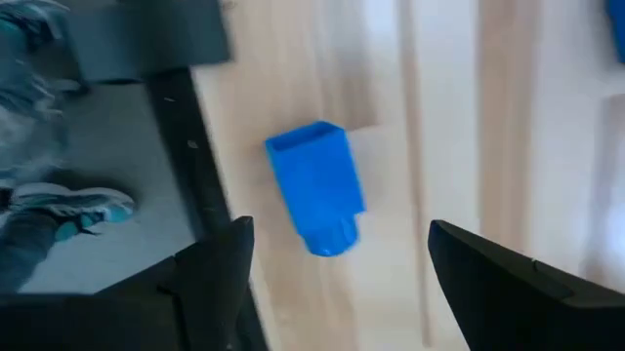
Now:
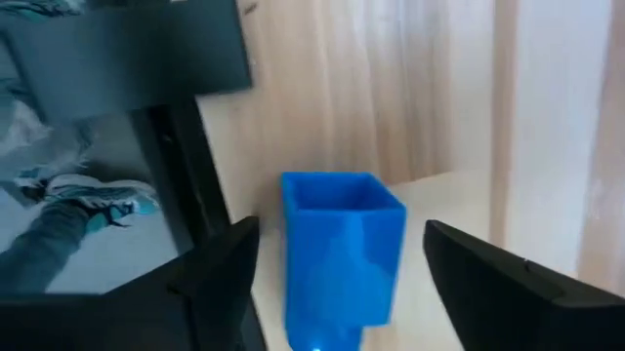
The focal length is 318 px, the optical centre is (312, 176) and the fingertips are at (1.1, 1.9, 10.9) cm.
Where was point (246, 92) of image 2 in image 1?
[229, 65]
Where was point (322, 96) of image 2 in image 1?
[280, 62]
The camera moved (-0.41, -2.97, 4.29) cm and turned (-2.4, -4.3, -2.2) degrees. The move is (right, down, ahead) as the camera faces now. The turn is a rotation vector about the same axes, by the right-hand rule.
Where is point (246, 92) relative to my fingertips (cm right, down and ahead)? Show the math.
Same point in image 1: (229, 65)
Lens distortion: small
Corrected for the turn = (229, 65) rotated by (2.4, 4.3, 2.2) degrees = (257, 49)
Parallax in y = 49 − 92 = -43 px
Pixels from centre = 49 − 176 = -127 px
Depth = (focal length × move down − pixels from centre × move ahead) / parallax = (318 × (-2.97) − (-127) × 4.29) / (-43) = (-944.46 − (-544.83)) / (-43) = -399.63 / (-43) = 9.3 cm
Right of the camera = (x − centre x) × depth / focal length = (246 − 312) × 9.3 / 318 = -1.9 cm
Down from the camera = (y − centre y) × depth / focal length = (92 − 176) × 9.3 / 318 = -2.5 cm
From the fingertips = (right, down, depth) − fingertips = (-1.9, -2.5, 9.3) − (1.1, 1.9, 10.9) = (-3.0, -4.4, -1.6) cm
Would the fingertips close on that exact spot? no
